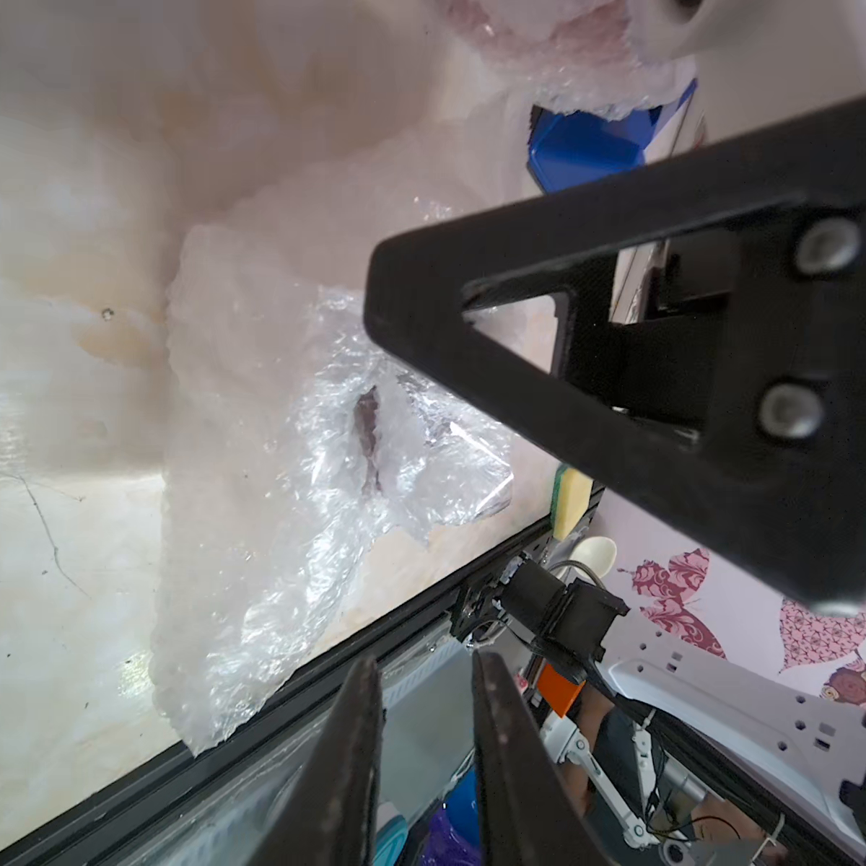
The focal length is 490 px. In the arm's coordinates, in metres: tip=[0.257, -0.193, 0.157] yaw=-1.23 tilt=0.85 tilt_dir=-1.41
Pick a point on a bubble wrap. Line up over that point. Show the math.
Bubble wrap: at (323, 449)
Going straight down, the gripper lands at: (122, 412)
Error right in the picture: about 0.026 m
Error up in the picture: about 0.013 m, ignoring height (the point only appears below the landing spot because of the viewpoint)
Picture right, in the arm's axes = (cos(yaw), sin(yaw)) = (cos(-1.23), sin(-1.23)) = (0.334, -0.942)
Picture up, in the arm's axes = (-sin(yaw), cos(yaw)) = (0.942, 0.334)
Move = error right * picture right + error up * picture up = 0.026 * (0.334, -0.942) + 0.013 * (0.942, 0.334) = (0.021, -0.020) m
New position = tip + move = (0.257, -0.193) + (0.021, -0.020) = (0.278, -0.213) m
Length of the move = sqrt(0.021^2 + (-0.020)^2) = 0.029 m
Lined up before moving (within 0.02 m)? 0.029 >= 0.02, so no
